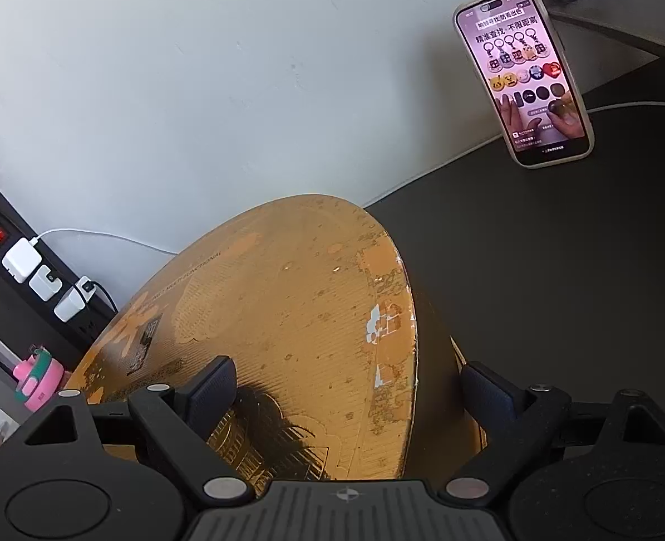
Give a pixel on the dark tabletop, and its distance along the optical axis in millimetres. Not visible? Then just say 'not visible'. (594,266), 236 millimetres
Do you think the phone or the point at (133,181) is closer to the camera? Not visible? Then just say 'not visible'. the phone
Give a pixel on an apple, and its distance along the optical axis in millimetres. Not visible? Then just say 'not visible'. not visible
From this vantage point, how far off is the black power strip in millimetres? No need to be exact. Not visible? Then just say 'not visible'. 478 millimetres
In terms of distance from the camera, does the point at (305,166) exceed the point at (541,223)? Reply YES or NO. YES
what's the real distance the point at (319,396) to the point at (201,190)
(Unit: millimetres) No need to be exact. 446 millimetres
